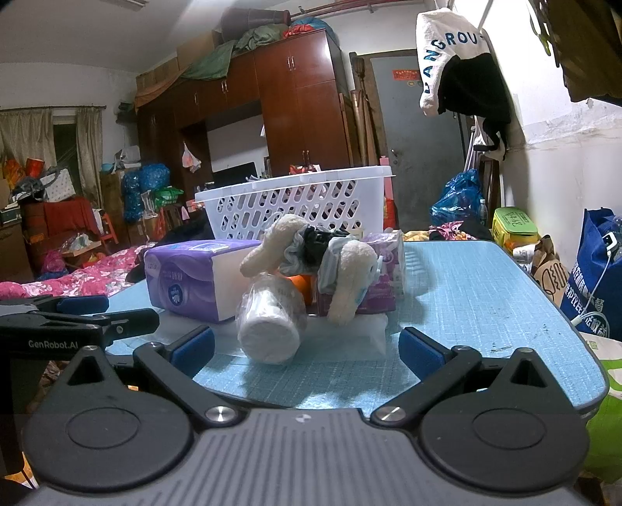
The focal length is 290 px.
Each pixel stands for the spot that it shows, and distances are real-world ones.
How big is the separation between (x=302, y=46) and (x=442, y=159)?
1674 millimetres

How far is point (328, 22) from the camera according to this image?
7.929 ft

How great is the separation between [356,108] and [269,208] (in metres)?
2.644

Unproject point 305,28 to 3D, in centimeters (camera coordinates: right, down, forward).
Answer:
(-2.8, -219.7, 208.3)

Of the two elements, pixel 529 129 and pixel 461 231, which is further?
pixel 461 231

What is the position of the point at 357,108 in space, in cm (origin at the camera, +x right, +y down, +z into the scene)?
(48.5, -149.3, 253.5)

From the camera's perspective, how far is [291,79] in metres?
2.296

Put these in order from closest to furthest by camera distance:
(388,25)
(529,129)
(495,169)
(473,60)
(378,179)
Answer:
(378,179), (529,129), (473,60), (495,169), (388,25)

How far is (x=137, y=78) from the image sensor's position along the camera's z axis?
287.1 cm

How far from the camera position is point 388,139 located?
2.460m

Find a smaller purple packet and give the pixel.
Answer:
[384, 272]

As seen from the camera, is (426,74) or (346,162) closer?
(426,74)

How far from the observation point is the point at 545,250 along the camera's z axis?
776 mm

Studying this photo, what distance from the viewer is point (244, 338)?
0.580 feet

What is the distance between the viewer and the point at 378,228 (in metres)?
0.363

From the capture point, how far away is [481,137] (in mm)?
1188

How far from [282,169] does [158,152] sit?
5.659 ft

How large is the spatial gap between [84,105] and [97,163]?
87.1cm

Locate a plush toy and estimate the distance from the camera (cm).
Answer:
(331, 265), 19.3 cm

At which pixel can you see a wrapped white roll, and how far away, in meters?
(269, 325), 0.174 meters
